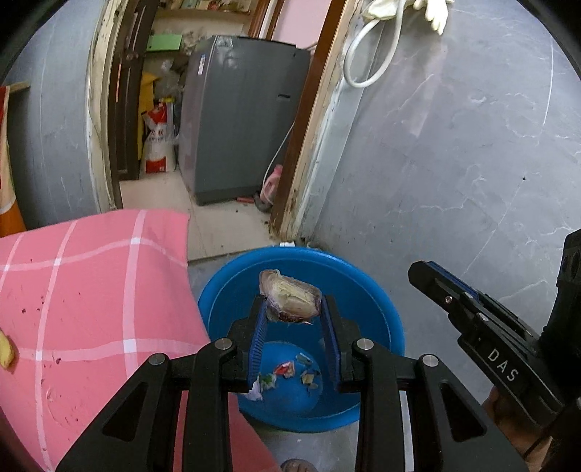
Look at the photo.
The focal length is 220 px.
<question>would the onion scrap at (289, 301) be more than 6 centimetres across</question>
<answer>No.</answer>
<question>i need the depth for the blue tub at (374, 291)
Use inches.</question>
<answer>About 12.6 inches.</answer>
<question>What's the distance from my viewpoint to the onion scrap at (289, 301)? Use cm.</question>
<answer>About 11.1 centimetres.</answer>
